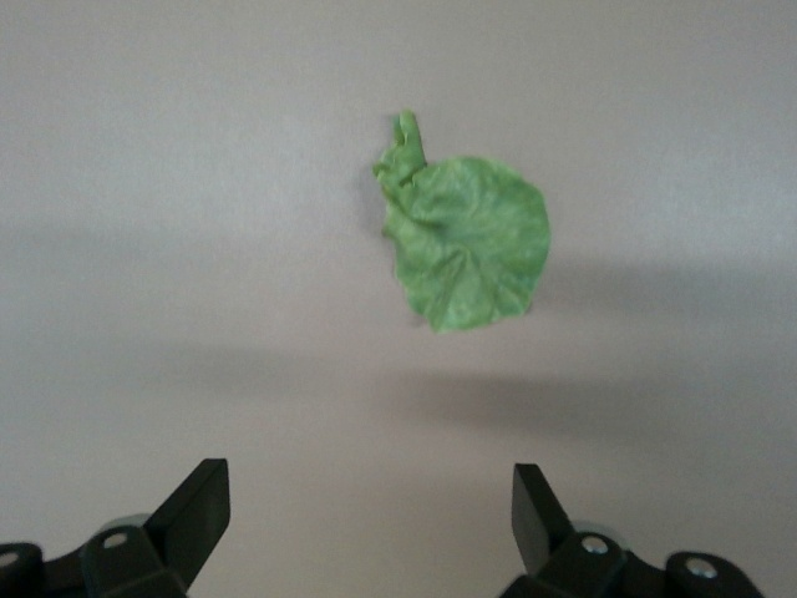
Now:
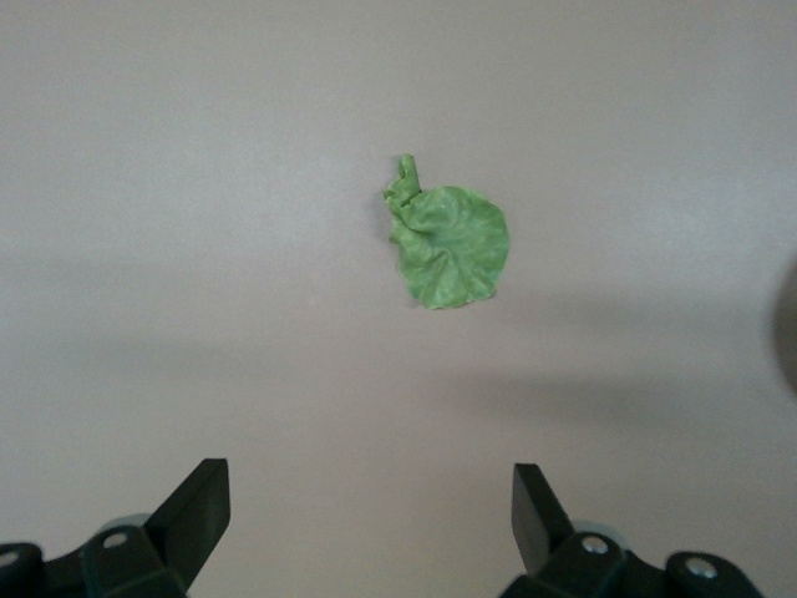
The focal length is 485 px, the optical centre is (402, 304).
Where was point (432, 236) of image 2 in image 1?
[443, 228]
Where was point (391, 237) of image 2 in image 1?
[385, 230]
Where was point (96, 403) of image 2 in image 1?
out of view
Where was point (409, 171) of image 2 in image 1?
[409, 135]
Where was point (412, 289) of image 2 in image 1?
[414, 302]
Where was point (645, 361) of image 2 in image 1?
[736, 402]
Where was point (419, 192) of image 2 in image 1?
[423, 165]
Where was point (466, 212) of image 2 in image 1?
[491, 194]
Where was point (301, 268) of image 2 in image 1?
[261, 272]
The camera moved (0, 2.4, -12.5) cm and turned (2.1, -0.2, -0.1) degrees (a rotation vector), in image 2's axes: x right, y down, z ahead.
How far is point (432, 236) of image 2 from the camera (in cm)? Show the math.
Same point in image 1: (443, 228)
Lens distortion: small
Without the rotation = (443, 228) rotated by (-2.1, 0.2, 0.1) degrees = (445, 246)
Parallax in x = 445 − 432 = 13 px
Pixels from centre = 445 − 402 = 43 px
Depth = (focal length × move right − pixels from centre × move ahead) / parallax = (485 × 0 − 43 × (-12.5)) / 13 = (0 − (-537.5)) / 13 = 537.5 / 13 = 41.3 cm
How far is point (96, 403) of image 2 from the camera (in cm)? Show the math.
Same point in image 1: out of view, so can't triangulate
Depth ≈ 48.6 cm
